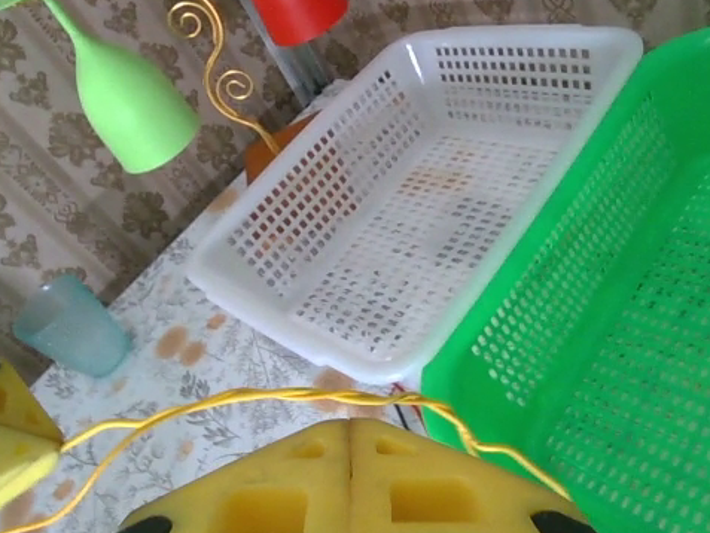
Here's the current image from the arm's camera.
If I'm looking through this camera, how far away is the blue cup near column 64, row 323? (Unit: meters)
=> I'd say 0.556 meters.
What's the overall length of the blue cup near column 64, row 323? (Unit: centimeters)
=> It's 11.1 centimeters long.
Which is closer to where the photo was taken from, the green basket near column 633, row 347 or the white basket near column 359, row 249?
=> the green basket
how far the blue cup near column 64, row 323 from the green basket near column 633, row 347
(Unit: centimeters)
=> Looks like 49.1 centimeters.
